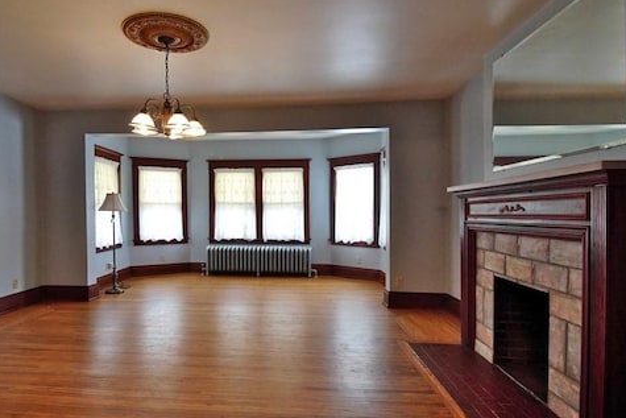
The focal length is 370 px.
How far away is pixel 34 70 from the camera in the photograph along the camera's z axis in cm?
332

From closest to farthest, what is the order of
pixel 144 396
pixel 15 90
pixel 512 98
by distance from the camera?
pixel 144 396 < pixel 512 98 < pixel 15 90

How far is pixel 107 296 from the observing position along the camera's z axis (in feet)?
16.8

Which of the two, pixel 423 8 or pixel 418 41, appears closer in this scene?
pixel 423 8

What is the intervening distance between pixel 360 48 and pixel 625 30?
168 cm

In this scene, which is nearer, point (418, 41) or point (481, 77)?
point (418, 41)

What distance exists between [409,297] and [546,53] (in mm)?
3160

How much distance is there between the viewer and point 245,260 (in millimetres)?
6763

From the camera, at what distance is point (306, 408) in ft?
7.98

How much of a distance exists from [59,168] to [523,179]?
5440 millimetres

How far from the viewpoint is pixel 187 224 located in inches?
275

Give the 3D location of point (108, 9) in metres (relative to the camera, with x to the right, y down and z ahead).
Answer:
(-1.40, -1.37, 2.30)

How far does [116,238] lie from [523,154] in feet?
19.3

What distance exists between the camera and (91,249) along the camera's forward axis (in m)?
4.91

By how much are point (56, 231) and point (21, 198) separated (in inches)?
24.5

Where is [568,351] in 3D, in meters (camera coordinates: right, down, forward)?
(1.46, 0.82, 2.36)

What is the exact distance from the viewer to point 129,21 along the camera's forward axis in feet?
7.99

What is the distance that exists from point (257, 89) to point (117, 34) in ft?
5.51

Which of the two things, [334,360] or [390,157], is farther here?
[390,157]

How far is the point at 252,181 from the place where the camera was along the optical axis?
7.04 metres

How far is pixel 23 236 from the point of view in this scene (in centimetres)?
449

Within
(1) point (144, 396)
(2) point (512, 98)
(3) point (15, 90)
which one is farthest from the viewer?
(3) point (15, 90)

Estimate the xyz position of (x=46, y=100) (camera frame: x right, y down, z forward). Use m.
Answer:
(-3.48, -1.41, 4.33)
